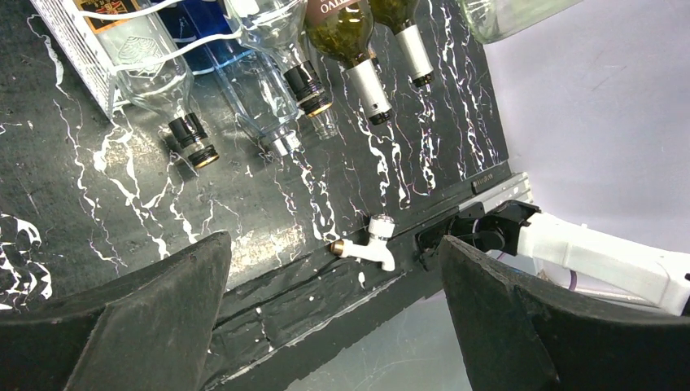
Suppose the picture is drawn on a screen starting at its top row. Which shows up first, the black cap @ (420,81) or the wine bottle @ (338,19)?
The wine bottle.
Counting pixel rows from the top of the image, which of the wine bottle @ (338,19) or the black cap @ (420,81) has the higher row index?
The black cap.
